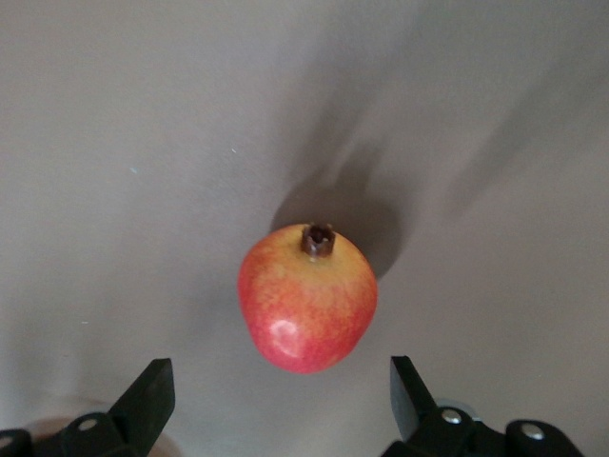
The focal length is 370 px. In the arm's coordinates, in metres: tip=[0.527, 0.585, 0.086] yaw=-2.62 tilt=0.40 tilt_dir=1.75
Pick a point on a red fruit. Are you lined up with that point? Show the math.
Red fruit: at (307, 285)
Where the gripper would land: (286, 346)
Error right in the image ≈ 0.009 m
Error up in the image ≈ 0.026 m
Image right, in the arm's axes = (cos(yaw), sin(yaw)) = (cos(-2.62), sin(-2.62)) = (-0.867, -0.498)
Image up, in the arm's axes = (-sin(yaw), cos(yaw)) = (0.498, -0.867)
Move = error right × image right + error up × image up = 0.009 × (-0.867, -0.498) + 0.026 × (0.498, -0.867) = (0.005, -0.027) m
Goal = tip + move = (0.527, 0.585) + (0.005, -0.027) = (0.532, 0.558) m
Distance to move = √(0.005² + (-0.027)²) = 0.027 m
Lined up (within 0.02 m)? 0.027 ≥ 0.02, so no
